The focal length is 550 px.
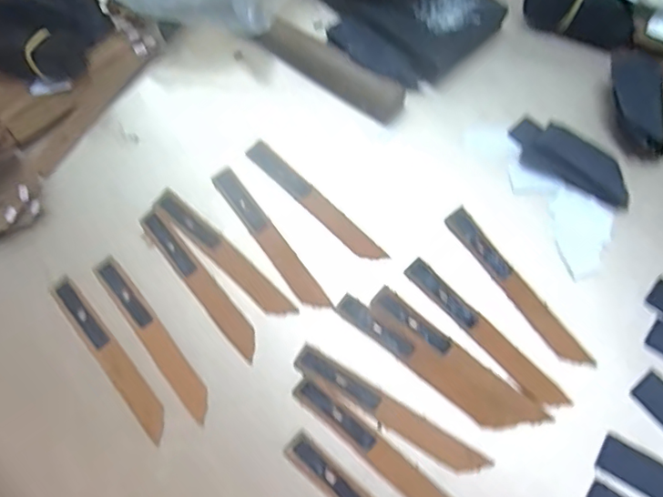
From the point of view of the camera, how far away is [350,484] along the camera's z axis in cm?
31.5

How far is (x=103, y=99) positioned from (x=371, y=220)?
224mm

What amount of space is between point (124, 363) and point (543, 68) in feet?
1.182

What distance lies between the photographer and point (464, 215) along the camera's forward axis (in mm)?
369

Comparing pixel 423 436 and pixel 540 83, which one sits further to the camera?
pixel 540 83

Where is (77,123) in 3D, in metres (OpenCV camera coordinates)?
(-0.189, -0.093, 0.410)

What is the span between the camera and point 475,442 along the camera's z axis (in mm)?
321

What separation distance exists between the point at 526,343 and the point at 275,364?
0.157m

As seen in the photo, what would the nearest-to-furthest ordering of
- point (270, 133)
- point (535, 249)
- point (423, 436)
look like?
point (423, 436)
point (535, 249)
point (270, 133)

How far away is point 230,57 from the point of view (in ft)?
1.410

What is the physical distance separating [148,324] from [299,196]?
131mm

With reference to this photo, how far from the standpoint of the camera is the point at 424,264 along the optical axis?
359mm

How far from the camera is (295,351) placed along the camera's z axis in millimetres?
345

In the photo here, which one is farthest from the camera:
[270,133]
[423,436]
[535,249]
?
[270,133]

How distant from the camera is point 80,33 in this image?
416mm

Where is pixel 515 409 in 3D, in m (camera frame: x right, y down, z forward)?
(0.109, 0.095, 0.326)

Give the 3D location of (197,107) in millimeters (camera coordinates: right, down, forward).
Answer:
(-101, -106, 413)

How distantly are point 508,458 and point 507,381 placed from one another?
4.4 cm

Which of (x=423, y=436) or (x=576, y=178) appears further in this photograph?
(x=576, y=178)

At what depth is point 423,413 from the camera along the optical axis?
32.9 centimetres

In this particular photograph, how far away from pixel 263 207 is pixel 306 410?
0.141 metres

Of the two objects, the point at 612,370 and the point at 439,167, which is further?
the point at 439,167

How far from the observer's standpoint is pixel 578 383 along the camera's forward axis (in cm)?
33.0
